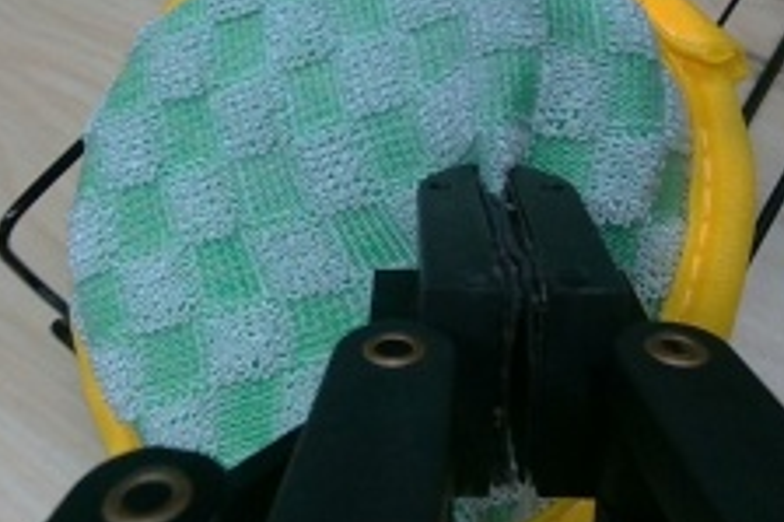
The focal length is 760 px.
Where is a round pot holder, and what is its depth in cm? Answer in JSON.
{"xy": [432, 33], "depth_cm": 12.7}
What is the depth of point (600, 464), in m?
0.077
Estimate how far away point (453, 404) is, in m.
0.065
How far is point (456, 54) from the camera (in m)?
0.124
